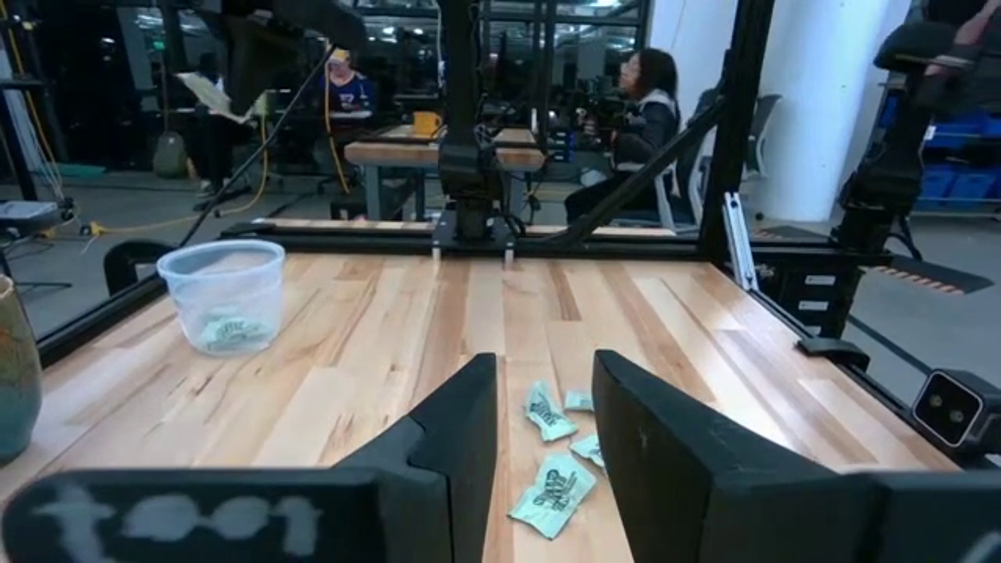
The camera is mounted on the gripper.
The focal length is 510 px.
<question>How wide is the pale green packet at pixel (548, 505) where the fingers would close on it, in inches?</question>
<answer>1.2 inches</answer>
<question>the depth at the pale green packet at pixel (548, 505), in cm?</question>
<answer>31.1 centimeters</answer>
